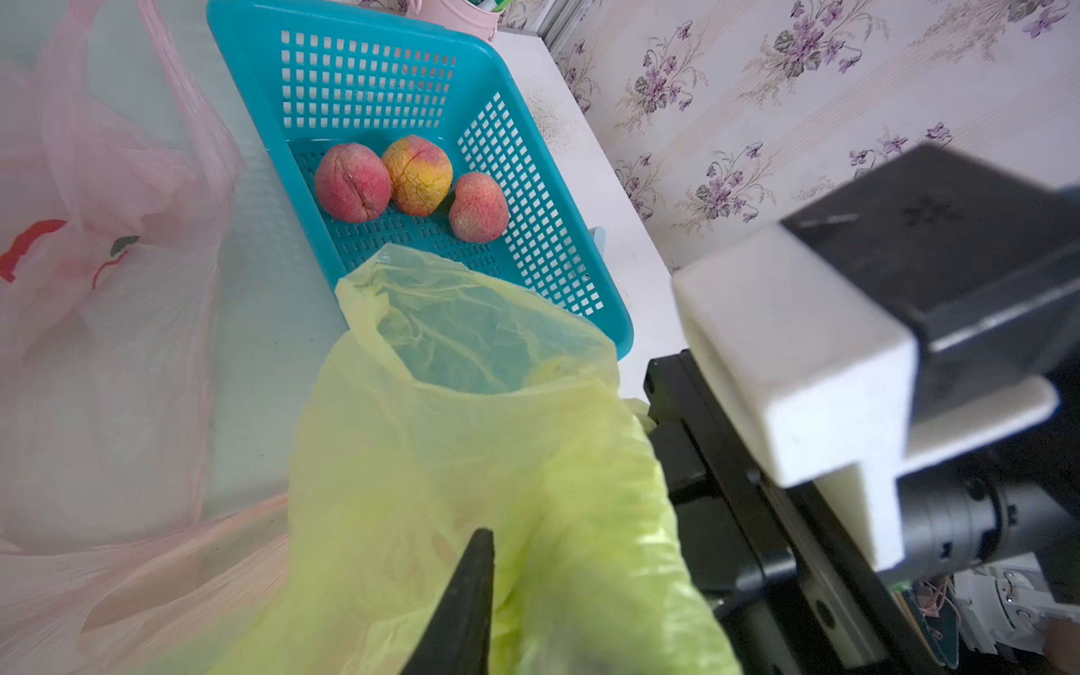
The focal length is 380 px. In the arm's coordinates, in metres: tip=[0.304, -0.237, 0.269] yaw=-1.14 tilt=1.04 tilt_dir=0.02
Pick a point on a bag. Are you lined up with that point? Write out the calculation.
Bag: pixel (114, 214)
Where the gripper would land, going straight down: (532, 547)
Error right in the picture ≈ -0.188 m
Error up in the picture ≈ 0.189 m
Picture right, in the arm's axes = (cos(yaw), sin(yaw)) = (cos(-1.14), sin(-1.14)) = (0.418, -0.909)
Picture up, in the arm's axes = (-sin(yaw), cos(yaw)) = (0.909, 0.418)
Move = error right × picture right + error up × picture up = -0.188 × (0.418, -0.909) + 0.189 × (0.909, 0.418) = (0.093, 0.250) m
Target = tip + move = (0.304, -0.237) + (0.093, 0.250) = (0.397, 0.013) m
Length of the move = √(0.093² + 0.250²) = 0.267 m
Lined up (within 0.02 m)? 0.267 ≥ 0.02, so no
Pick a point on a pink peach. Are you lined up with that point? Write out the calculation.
Pink peach: pixel (354, 186)
Where the gripper would land, going straight down: (532, 547)
Error right in the picture ≈ -0.052 m
Error up in the picture ≈ 0.248 m
Picture right, in the arm's axes = (cos(yaw), sin(yaw)) = (cos(-1.14), sin(-1.14)) = (0.418, -0.909)
Picture up, in the arm's axes = (-sin(yaw), cos(yaw)) = (0.909, 0.418)
Move = error right × picture right + error up × picture up = -0.052 × (0.418, -0.909) + 0.248 × (0.909, 0.418) = (0.204, 0.151) m
Target = tip + move = (0.304, -0.237) + (0.204, 0.151) = (0.508, -0.086) m
Length of the move = √(0.204² + 0.151²) = 0.254 m
Lined up (within 0.02 m)? 0.254 ≥ 0.02, so no
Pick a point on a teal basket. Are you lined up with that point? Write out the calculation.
Teal basket: pixel (343, 73)
Where the gripper would land, going straight down: (532, 547)
Error right in the picture ≈ -0.082 m
Error up in the picture ≈ 0.347 m
Picture right, in the arm's axes = (cos(yaw), sin(yaw)) = (cos(-1.14), sin(-1.14)) = (0.418, -0.909)
Picture up, in the arm's axes = (-sin(yaw), cos(yaw)) = (0.909, 0.418)
Move = error right × picture right + error up × picture up = -0.082 × (0.418, -0.909) + 0.347 × (0.909, 0.418) = (0.281, 0.220) m
Target = tip + move = (0.304, -0.237) + (0.281, 0.220) = (0.585, -0.017) m
Length of the move = √(0.281² + 0.220²) = 0.357 m
Lined up (within 0.02 m)? 0.357 ≥ 0.02, so no
